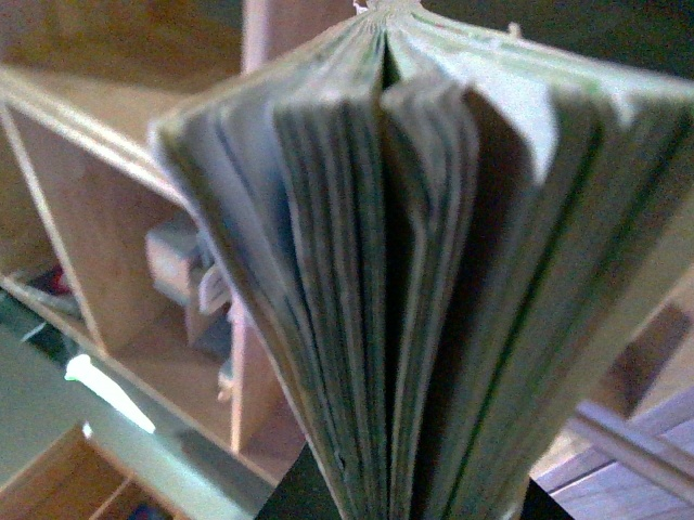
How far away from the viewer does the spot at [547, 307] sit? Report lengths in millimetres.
61 millimetres
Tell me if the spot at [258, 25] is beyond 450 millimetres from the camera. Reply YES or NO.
NO
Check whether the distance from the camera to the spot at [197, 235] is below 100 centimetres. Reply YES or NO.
YES
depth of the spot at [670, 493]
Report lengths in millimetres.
306 millimetres
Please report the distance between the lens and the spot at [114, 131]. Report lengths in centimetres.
41.4 centimetres
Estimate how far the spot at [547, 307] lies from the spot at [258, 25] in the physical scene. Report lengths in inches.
10.1 inches
